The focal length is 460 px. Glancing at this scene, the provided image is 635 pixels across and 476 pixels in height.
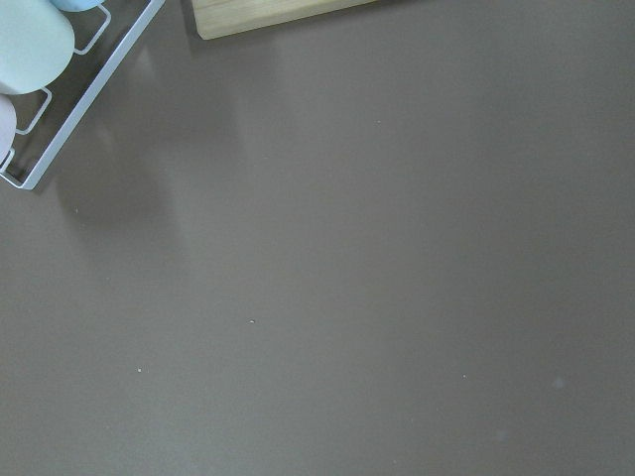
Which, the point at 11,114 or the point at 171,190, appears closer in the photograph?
the point at 11,114

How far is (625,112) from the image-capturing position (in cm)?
38.7

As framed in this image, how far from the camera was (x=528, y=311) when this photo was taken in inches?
15.42

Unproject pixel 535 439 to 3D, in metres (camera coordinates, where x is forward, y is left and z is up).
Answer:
(0.391, -0.184, -0.169)

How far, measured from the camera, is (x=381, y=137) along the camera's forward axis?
0.400 metres

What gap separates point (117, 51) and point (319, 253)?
0.252 meters

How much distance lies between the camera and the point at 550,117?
391 mm

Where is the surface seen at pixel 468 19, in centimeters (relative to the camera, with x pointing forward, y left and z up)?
(39.6, -12.9, 19.0)

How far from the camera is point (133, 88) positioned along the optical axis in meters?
0.414

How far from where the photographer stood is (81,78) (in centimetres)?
41.3

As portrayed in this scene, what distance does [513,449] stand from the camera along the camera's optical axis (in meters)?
0.392

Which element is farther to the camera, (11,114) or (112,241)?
(112,241)

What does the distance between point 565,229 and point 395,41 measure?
217 mm

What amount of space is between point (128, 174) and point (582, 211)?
39.6cm

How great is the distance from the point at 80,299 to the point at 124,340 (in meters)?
0.054

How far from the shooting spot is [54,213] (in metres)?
0.418

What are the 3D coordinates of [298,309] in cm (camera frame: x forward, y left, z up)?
(40.3, 1.7, -6.0)

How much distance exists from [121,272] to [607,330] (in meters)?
0.423

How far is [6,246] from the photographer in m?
0.420

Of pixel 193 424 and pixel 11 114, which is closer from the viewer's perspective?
pixel 11 114

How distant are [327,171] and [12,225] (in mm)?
292
